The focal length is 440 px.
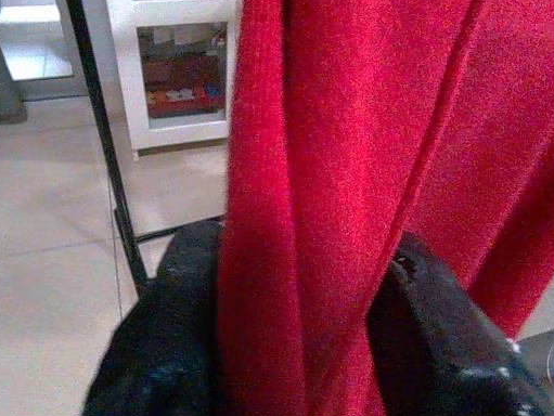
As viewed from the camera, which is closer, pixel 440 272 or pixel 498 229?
pixel 440 272

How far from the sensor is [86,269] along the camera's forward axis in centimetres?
98.6

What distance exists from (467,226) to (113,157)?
2.615ft

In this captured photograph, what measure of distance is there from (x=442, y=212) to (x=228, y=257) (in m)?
0.060

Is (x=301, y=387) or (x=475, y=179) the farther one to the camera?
(x=475, y=179)

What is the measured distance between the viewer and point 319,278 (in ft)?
0.223

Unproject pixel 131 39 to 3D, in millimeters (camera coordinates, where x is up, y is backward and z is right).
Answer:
(398, -1020, -342)

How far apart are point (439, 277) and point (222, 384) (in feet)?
0.124

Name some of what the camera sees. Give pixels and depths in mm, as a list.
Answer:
- red cloth (339, 169): 65 mm

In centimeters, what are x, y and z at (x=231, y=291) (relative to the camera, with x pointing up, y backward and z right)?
(-1.2, -6.2, -0.6)

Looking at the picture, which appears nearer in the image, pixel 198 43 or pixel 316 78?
pixel 316 78

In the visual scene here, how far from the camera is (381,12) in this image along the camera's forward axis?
6.4cm

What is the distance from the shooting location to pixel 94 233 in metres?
1.056

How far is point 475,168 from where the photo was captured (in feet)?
0.326

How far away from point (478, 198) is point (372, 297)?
44 mm

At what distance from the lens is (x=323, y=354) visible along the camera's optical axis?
0.075m

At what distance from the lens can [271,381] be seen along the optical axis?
0.205 feet

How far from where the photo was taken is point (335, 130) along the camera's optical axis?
64mm
